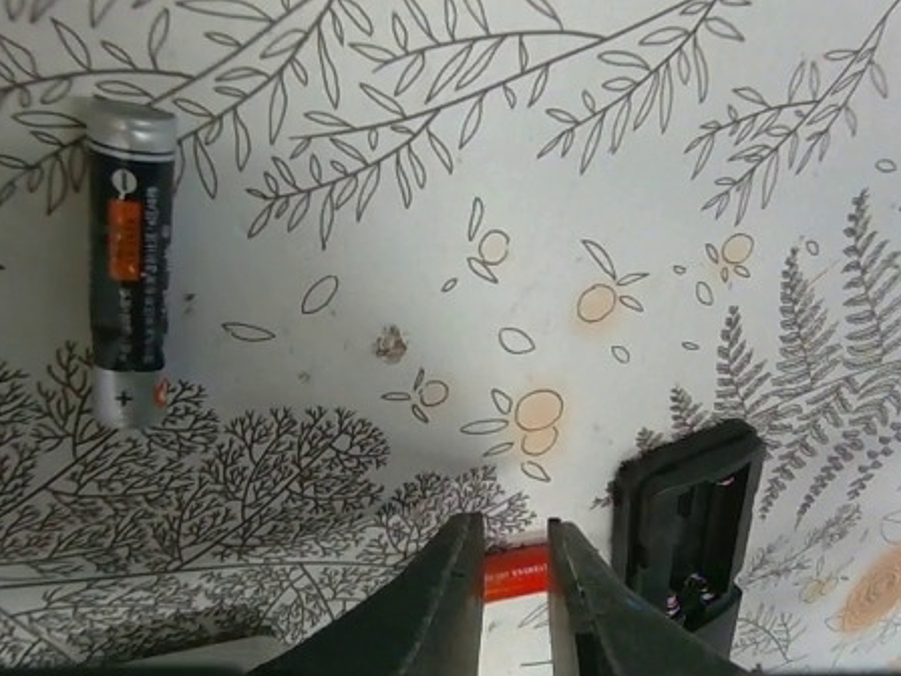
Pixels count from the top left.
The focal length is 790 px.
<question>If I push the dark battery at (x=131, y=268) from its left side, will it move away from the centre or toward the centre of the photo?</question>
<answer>Toward the centre</answer>
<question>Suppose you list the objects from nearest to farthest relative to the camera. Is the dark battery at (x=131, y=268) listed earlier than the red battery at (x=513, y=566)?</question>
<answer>Yes</answer>
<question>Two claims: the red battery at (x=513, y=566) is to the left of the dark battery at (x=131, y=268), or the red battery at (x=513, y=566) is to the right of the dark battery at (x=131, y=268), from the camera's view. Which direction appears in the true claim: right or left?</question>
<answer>Right</answer>
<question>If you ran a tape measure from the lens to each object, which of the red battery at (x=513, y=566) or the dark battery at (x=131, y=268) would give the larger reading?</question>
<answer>The red battery</answer>
